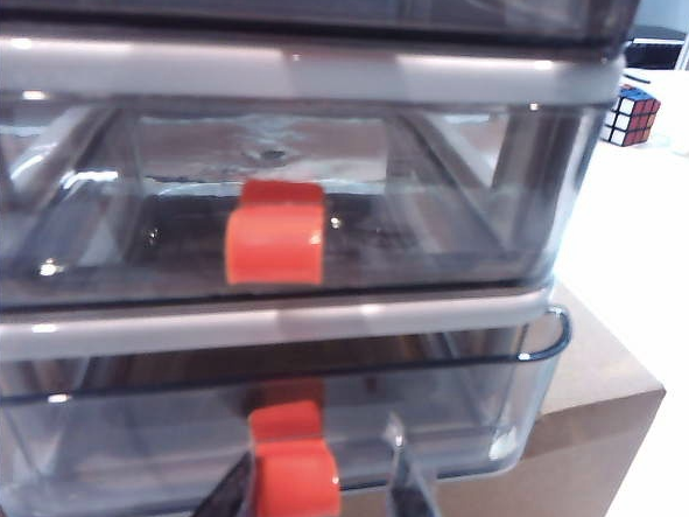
Question: Which direction, left or right, aligns the end effector with the bottom drawer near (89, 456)?
Answer: left

Question: Approach-axis distance from fingertips to the bottom drawer, please. (in meters)
Answer: 0.021 m

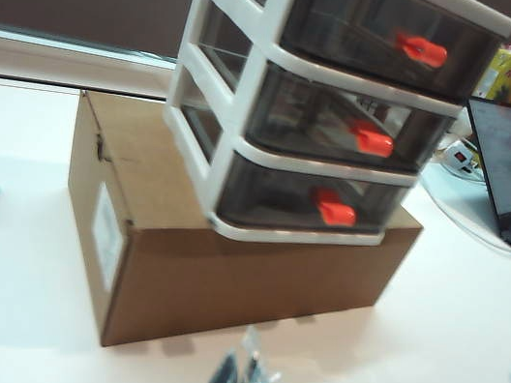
Question: Which direction, left or right, aligns the end effector with the box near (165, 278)?
Answer: left

Question: Approach-axis distance from fingertips to the drawer near (260, 196), please. (in meters)
Answer: 0.158 m

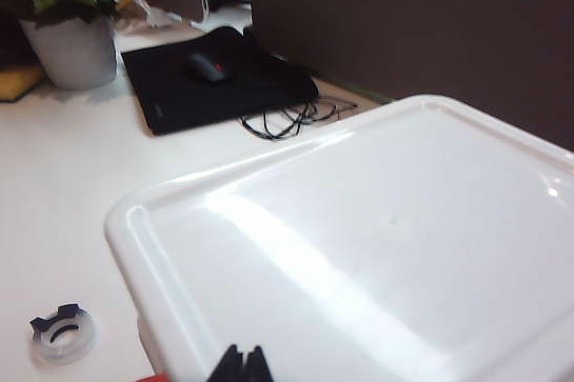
Question: Which direction, left or right, aligns the end effector with the white tray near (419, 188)?
Answer: right

Question: Approach-axis distance from fingertips to the white tray, please. (in meters)
Answer: 0.097 m

